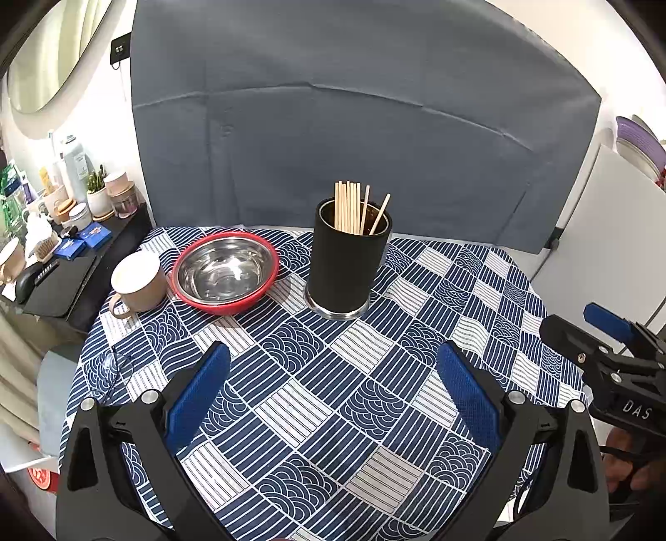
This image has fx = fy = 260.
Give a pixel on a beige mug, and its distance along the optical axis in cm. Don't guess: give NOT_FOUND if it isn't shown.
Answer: (x=140, y=283), 32.1 centimeters
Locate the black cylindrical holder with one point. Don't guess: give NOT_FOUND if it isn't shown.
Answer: (x=348, y=266)
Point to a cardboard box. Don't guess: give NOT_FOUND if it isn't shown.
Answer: NOT_FOUND
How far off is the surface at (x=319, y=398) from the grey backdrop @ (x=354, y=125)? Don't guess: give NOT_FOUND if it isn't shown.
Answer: Straight line: 45.5 centimeters.
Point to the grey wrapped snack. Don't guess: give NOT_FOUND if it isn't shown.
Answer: NOT_FOUND
